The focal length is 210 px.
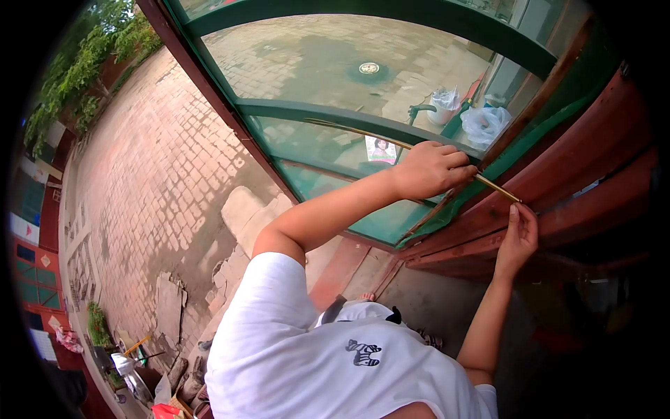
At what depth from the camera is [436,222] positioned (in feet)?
1.81

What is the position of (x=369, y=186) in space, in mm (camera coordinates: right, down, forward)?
(48, -45, 315)

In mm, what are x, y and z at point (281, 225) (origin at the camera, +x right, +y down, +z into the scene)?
(-84, 13, 316)

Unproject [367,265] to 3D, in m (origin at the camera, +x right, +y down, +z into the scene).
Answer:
(0.216, 0.349, 1.501)

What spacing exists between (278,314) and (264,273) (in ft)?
0.19

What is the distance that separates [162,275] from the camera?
6.757 feet

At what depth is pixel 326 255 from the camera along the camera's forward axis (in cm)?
160.5

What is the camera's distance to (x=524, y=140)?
171mm

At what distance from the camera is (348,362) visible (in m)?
0.19

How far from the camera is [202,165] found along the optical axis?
2.38m

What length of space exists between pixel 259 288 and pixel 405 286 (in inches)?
55.36

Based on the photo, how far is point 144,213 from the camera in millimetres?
2452

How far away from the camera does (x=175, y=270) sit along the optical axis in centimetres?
205.2

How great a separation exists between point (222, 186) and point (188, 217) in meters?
0.65

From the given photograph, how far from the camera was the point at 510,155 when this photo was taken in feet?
0.68
